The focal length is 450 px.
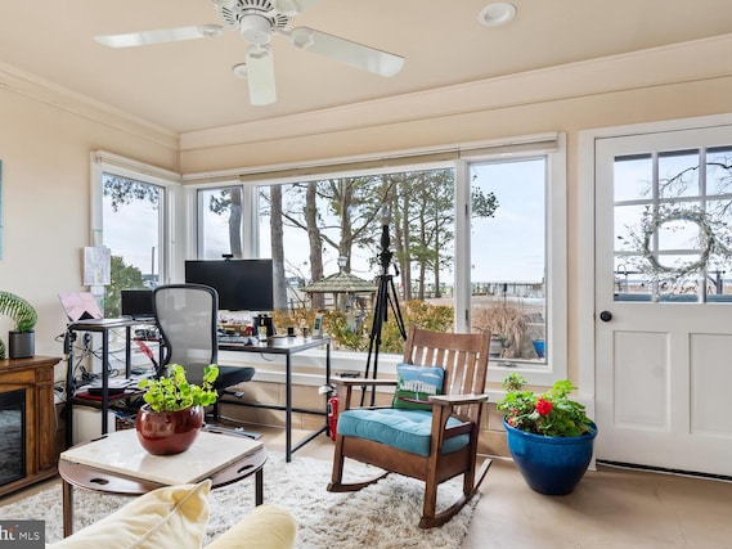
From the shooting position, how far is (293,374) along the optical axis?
3537mm

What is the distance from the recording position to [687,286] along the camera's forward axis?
2.63 m

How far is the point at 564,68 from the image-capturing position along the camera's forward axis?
277cm

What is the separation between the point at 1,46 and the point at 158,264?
1851 millimetres

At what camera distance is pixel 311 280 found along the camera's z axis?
144 inches

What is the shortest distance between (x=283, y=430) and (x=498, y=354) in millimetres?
1697

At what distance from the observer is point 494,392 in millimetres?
2934

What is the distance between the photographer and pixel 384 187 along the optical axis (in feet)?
11.3

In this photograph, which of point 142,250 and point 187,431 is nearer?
point 187,431

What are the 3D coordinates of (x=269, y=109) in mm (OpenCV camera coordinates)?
(-733, -1251, 3449)

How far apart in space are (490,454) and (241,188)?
2.87 m

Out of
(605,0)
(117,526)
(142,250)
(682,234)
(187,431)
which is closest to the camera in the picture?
(117,526)

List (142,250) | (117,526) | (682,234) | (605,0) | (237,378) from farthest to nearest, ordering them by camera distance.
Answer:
(142,250), (237,378), (682,234), (605,0), (117,526)

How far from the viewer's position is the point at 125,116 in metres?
3.47

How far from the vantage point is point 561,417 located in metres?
2.38

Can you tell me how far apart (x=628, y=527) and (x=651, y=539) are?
104 millimetres

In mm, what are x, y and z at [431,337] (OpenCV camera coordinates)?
(396, 380, 2733)

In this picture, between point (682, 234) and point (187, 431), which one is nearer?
point (187, 431)

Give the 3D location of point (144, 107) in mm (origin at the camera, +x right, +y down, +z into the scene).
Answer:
(-1639, -1238, 3364)

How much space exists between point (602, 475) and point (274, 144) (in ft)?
10.7

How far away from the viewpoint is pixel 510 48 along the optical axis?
2534 mm

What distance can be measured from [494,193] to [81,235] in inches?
113
